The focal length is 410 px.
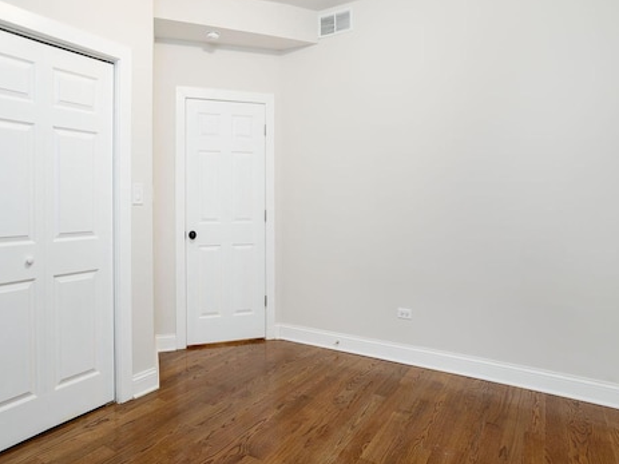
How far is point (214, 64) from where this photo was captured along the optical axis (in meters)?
3.59

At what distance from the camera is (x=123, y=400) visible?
258 centimetres

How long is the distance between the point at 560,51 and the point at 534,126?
1.62 ft

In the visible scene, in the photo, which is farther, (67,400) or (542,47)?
(542,47)

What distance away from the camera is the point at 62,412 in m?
2.27

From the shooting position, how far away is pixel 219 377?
299 cm

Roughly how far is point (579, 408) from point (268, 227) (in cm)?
260

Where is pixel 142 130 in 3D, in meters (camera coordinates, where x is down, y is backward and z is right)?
(-0.69, -2.66, -1.14)

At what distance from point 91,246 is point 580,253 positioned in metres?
3.09

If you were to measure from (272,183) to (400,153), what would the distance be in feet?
4.00

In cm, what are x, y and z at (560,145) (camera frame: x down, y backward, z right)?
(-58, -282, 164)

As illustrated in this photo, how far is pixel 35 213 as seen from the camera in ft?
6.89

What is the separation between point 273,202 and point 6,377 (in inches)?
96.9

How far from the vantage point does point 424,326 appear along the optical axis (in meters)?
3.34

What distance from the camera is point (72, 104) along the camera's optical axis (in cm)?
225

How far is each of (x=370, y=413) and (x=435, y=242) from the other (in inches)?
53.8

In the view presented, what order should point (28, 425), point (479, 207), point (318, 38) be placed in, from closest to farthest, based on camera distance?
1. point (28, 425)
2. point (479, 207)
3. point (318, 38)

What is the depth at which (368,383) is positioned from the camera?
3012 millimetres

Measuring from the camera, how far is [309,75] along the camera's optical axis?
3734 millimetres

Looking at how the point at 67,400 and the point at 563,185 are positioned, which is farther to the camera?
the point at 563,185

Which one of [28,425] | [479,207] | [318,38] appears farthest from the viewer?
[318,38]

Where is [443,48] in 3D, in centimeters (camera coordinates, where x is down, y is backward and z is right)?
(-140, -315, 101)
